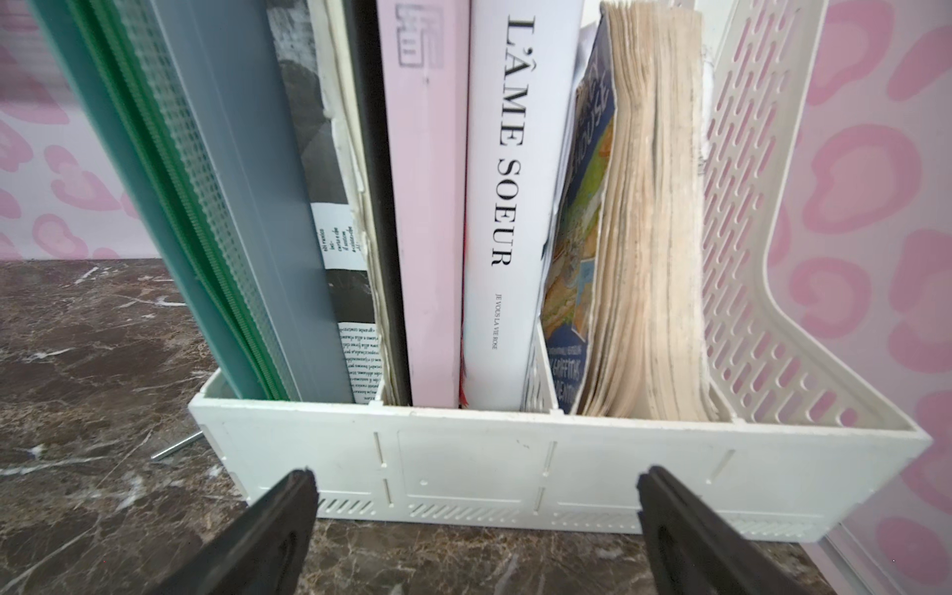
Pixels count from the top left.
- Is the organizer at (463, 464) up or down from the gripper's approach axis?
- Down
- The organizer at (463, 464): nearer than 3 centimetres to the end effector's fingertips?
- No
